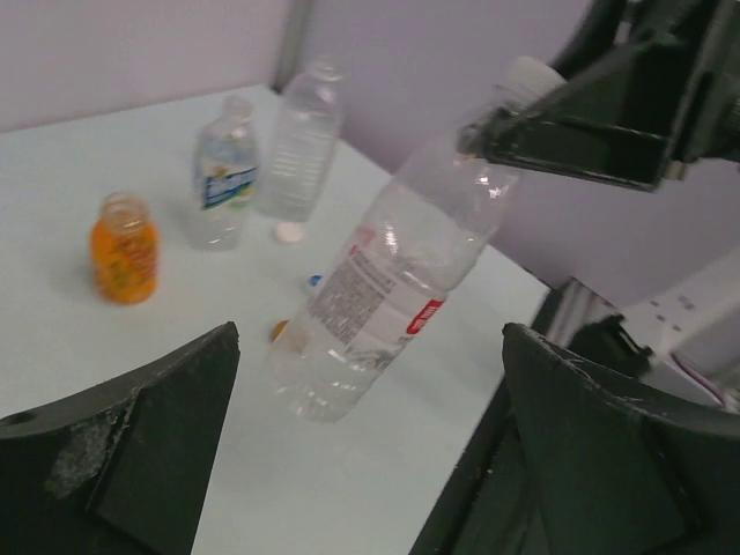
Using a depth slice that isolates whichever of the small orange bottle at x=124, y=242 and the white cap at x=533, y=80 is nearer, would the slice exclude the white cap at x=533, y=80? no
Is the right half of the image free of the small orange bottle at x=124, y=242? yes
If the image were rotated by 180 degrees, would the white cap at x=533, y=80 lie to the right or left of the small orange bottle at x=124, y=242? left
